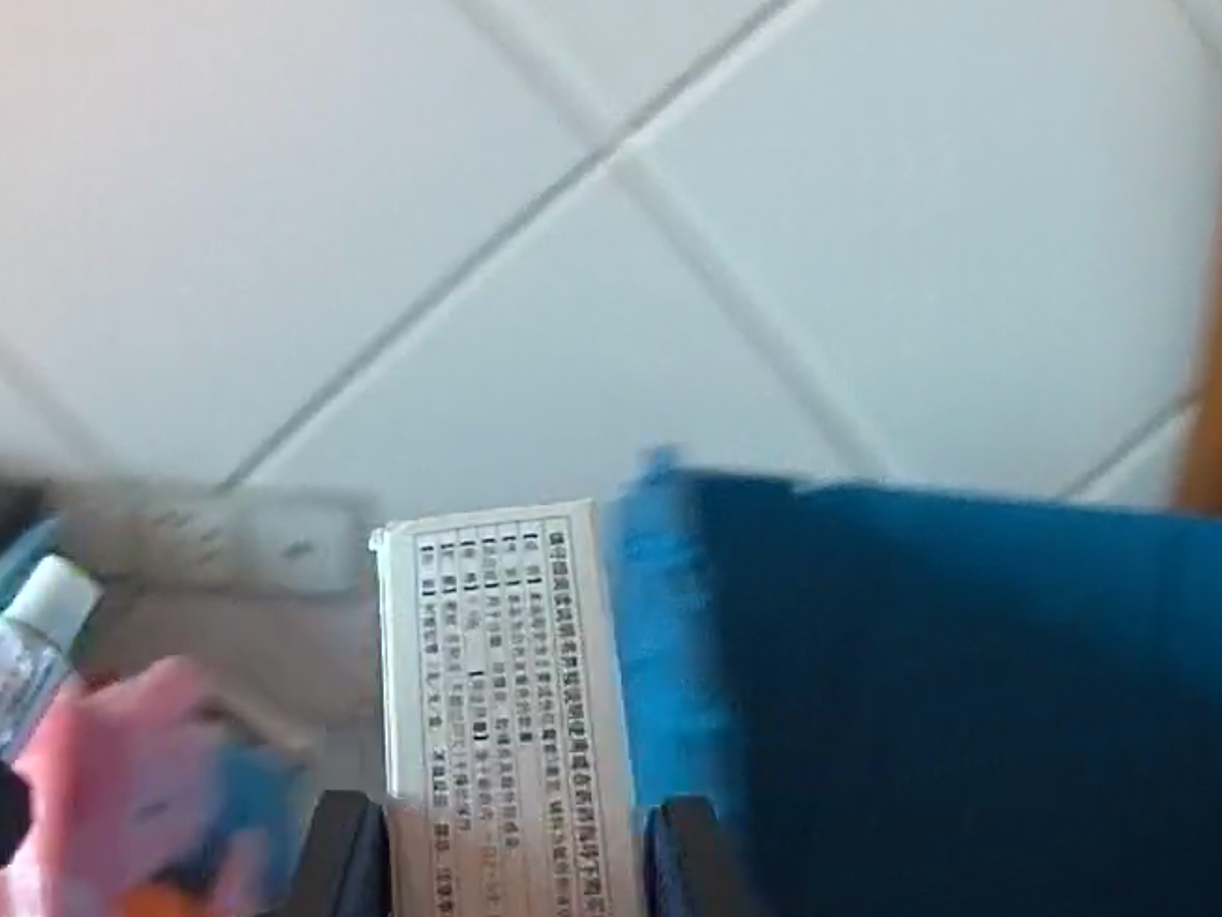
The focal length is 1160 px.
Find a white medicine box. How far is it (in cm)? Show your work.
Position in the image: (515, 837)
Edge pixels: (394, 911), (642, 885)
Apparent span = √((642 − 394)² + (911 − 885)²) = 249 px
Actual span ≈ 2.3 cm
Depth = focal length × actual span / apparent span = 1160 × 2.3 / 249 = 10.7 cm
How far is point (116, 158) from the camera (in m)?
0.723
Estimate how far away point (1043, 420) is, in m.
0.773
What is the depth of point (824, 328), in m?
0.756
